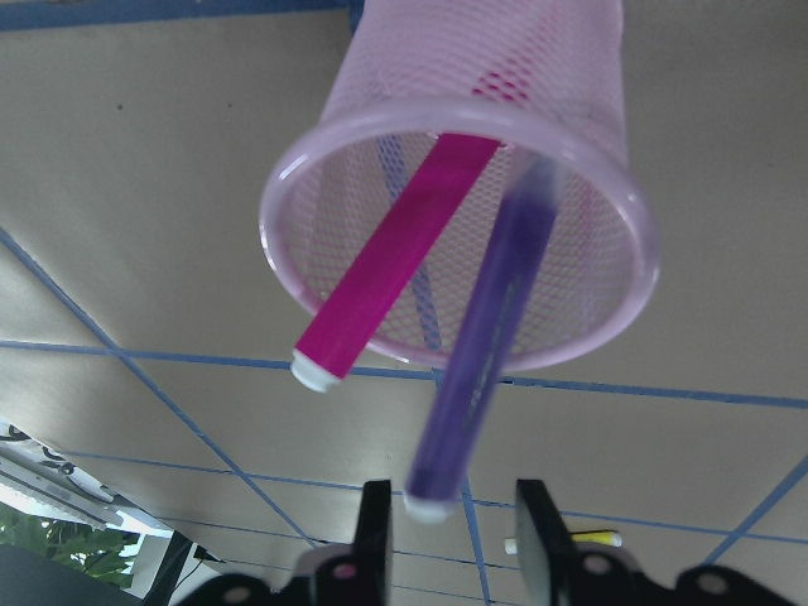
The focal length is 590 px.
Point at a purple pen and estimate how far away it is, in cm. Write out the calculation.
Pixel: (523, 226)
Edges: (460, 331), (509, 348)
Apparent size = sqrt((509 - 460)^2 + (348 - 331)^2) = 52 px
True size: about 1.3 cm
Depth = focal length * true size / apparent size = 590 * 1.3 / 52 = 14.8 cm
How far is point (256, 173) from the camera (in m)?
0.258
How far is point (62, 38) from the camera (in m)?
0.218
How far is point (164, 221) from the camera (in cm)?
29.6
